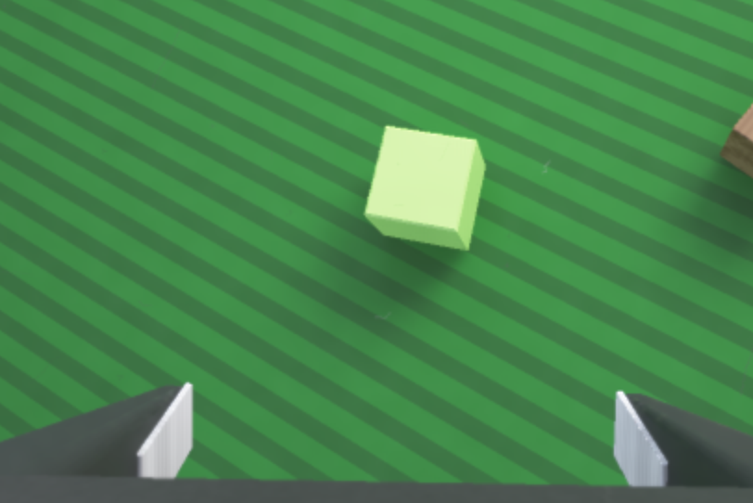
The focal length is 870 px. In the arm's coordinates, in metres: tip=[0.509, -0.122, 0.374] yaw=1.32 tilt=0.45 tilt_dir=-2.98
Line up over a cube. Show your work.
Cube: at (425, 188)
Where the gripper would land: (521, 429)
Gap right in the picture ≈ -0.040 m
Gap up in the picture ≈ 0.106 m
Picture right, in the arm's axes = (cos(yaw), sin(yaw)) = (cos(1.32), sin(1.32)) = (0.248, 0.969)
Picture up, in the arm's axes = (-sin(yaw), cos(yaw)) = (-0.969, 0.248)
Move = gap right * picture right + gap up * picture up = -0.040 * (0.248, 0.969) + 0.106 * (-0.969, 0.248) = (-0.113, -0.012) m
Target = tip + move = (0.509, -0.122) + (-0.113, -0.012) = (0.396, -0.134) m
Distance to move = sqrt((-0.113)^2 + (-0.012)^2) = 0.114 m
Lined up already (within 0.02 m)? 0.114 >= 0.02, so no
